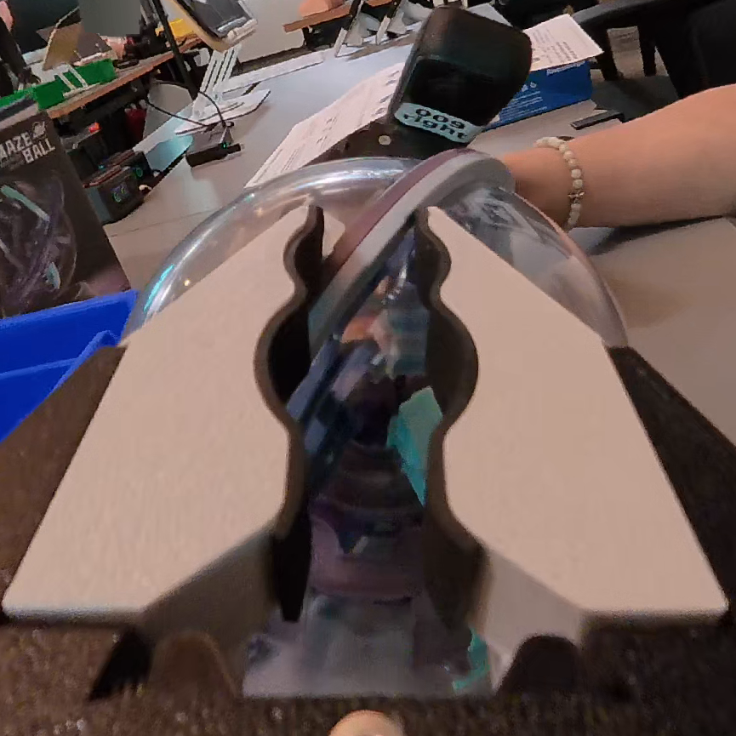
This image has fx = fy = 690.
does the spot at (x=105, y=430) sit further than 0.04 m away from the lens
Yes.
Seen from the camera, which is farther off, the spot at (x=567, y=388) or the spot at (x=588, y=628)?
The spot at (x=567, y=388).
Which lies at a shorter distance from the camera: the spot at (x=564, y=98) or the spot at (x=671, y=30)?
The spot at (x=564, y=98).
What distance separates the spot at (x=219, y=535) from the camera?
0.072 m.
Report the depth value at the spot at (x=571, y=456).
0.081 m.
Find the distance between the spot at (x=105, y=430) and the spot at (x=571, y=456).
0.056 m.
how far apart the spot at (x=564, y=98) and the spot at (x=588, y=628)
0.754 m.
